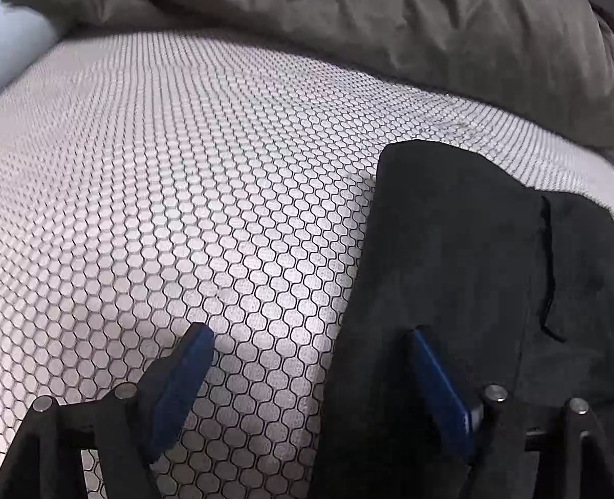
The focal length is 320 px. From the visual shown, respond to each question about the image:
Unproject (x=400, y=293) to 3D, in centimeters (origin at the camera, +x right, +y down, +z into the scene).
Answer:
(4.1, 1.9, 13.4)

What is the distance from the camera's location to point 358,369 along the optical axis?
119mm

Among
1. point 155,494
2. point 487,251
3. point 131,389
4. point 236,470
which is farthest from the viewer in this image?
point 487,251

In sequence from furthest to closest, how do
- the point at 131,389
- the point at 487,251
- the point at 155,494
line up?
the point at 487,251 → the point at 131,389 → the point at 155,494

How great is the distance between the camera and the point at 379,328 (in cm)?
12.7

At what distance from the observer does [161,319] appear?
13.1 cm

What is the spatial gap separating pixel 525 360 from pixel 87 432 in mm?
178

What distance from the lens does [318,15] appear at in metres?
0.275

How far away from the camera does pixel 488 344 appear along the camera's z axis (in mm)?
125

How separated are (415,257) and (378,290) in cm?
2.5

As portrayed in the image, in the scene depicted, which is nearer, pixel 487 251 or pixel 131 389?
pixel 131 389

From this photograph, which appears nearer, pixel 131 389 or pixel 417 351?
pixel 131 389

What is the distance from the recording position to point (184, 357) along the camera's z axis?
9.1 cm

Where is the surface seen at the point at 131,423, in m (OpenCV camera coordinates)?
(-0.044, 0.043, 0.061)

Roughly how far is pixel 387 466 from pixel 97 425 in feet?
0.317

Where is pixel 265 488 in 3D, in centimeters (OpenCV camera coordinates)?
(-1.7, 9.6, 10.0)

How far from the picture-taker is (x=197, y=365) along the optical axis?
0.324 ft

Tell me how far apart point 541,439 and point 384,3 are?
1.286 feet

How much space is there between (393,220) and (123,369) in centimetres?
14.5

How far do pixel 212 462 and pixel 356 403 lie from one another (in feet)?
0.209

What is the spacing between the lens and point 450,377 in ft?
0.268

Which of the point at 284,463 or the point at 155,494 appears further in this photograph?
the point at 284,463

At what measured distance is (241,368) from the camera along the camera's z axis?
126mm
